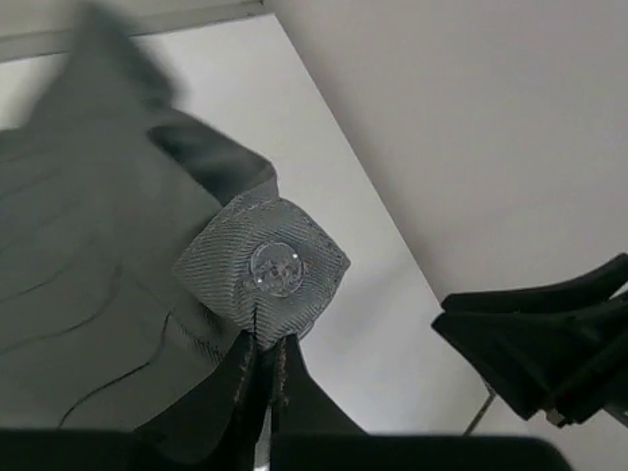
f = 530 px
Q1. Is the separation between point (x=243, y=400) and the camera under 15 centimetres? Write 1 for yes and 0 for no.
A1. 1

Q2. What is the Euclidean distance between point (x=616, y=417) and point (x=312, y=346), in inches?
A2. 15.8 inches

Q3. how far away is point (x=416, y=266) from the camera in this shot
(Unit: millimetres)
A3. 849 millimetres

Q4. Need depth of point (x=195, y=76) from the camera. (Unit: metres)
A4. 0.692 metres

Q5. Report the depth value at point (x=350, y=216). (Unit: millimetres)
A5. 790 millimetres

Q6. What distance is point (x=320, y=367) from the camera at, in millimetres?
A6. 653 millimetres

